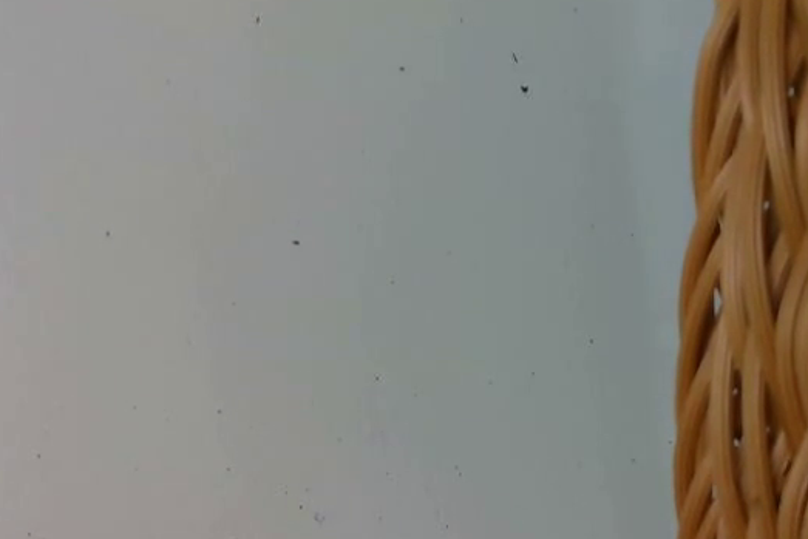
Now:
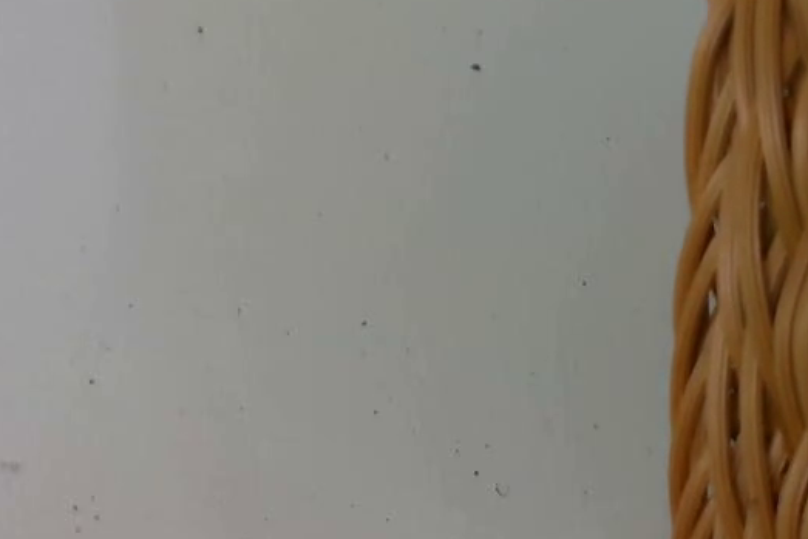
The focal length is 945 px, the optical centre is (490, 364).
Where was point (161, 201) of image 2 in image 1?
[90, 331]
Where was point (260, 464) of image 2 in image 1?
[156, 497]
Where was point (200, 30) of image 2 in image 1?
[116, 219]
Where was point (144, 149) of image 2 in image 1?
[79, 298]
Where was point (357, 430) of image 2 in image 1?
[222, 473]
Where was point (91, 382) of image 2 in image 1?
[45, 447]
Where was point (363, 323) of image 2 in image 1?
[227, 403]
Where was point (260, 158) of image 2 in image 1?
[155, 299]
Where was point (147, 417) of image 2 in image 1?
[81, 468]
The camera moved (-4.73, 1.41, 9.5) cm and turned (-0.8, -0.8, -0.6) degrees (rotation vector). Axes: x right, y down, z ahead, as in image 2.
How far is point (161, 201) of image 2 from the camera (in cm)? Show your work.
Same point in image 1: (90, 331)
Lens distortion: small
Corrected for the turn = (90, 331) rotated by (0.8, 0.8, 0.6) degrees = (106, 314)
Shift in y = 314 - 201 = 113 px
Pixels from centre = 314 - 364 = -50 px
Depth = (focal length * move down - pixels from centre * move ahead) / shift = (945 * 1.41 - (-50) * 9.5) / 113 = (1332.45 - (-475)) / 113 = 1807.45 / 113 = 16.0 cm
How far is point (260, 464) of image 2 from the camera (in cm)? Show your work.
Same point in image 1: (156, 497)
Lens distortion: small
Corrected for the turn = (156, 497) rotated by (0.8, 0.8, 0.6) degrees = (170, 480)
Shift in x = 170 - 260 = -90 px
Pixels from centre = 170 - 490 = -320 px
Depth = (focal length * move right - pixels from centre * move ahead) / shift = (945 * (-4.73) - (-320) * 9.5) / (-90) = (-4469.85 - (-3040)) / (-90) = -1429.85 / (-90) = 15.9 cm
